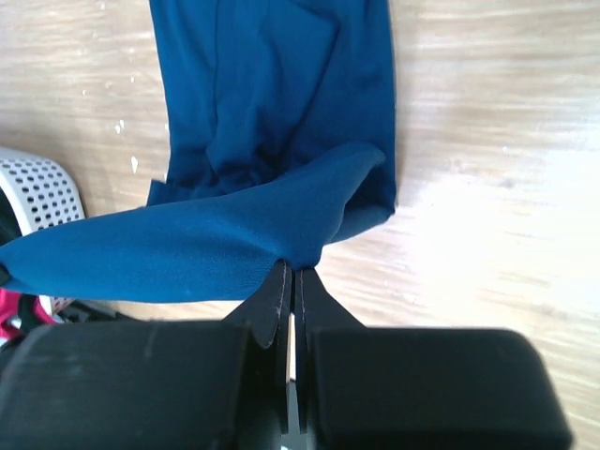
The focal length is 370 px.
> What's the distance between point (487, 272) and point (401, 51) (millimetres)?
173 millimetres
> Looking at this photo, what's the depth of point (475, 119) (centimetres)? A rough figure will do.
It's roughly 25 centimetres from the lens.
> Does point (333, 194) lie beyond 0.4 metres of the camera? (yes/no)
No
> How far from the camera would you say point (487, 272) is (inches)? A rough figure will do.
It's about 11 inches away.
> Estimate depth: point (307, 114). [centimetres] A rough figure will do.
It's about 29 centimetres away.
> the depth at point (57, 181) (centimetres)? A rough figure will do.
44 centimetres or so.
